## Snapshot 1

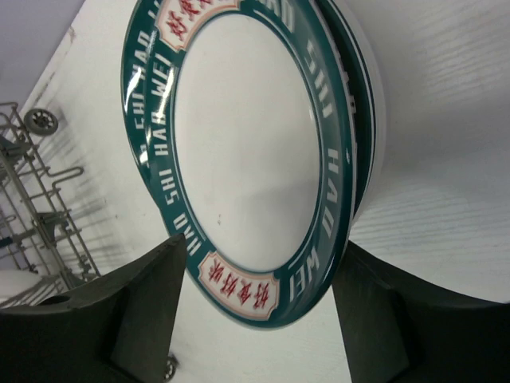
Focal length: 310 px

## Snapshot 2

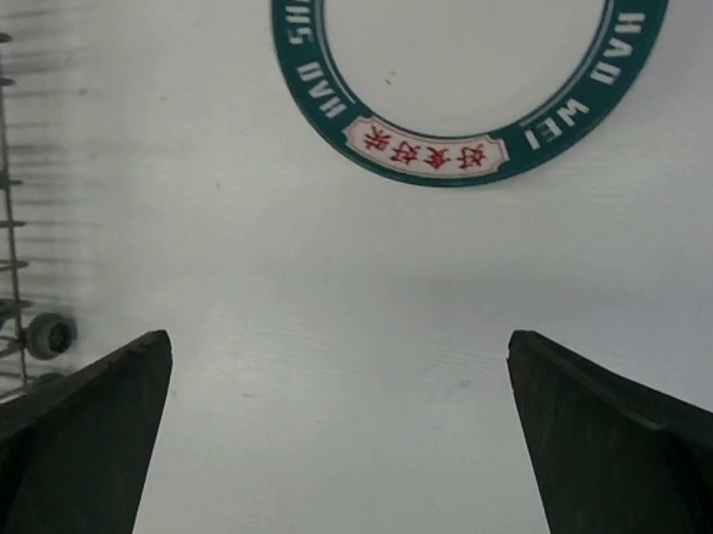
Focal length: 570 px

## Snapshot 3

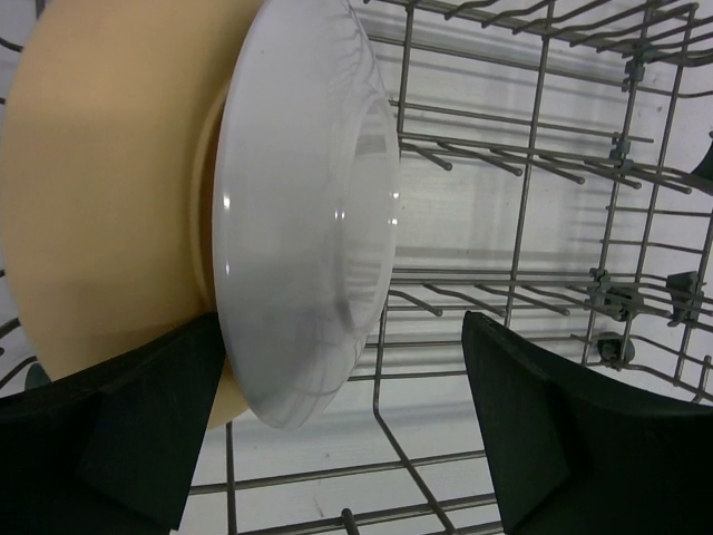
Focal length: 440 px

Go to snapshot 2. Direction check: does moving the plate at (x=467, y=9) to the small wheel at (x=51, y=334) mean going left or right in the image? left
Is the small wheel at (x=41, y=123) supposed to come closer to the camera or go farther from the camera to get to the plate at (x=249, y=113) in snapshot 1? closer
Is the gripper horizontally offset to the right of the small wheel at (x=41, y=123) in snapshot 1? yes
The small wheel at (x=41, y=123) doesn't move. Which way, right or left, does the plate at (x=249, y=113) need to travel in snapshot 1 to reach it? left
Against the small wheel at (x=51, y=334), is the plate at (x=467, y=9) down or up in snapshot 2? up
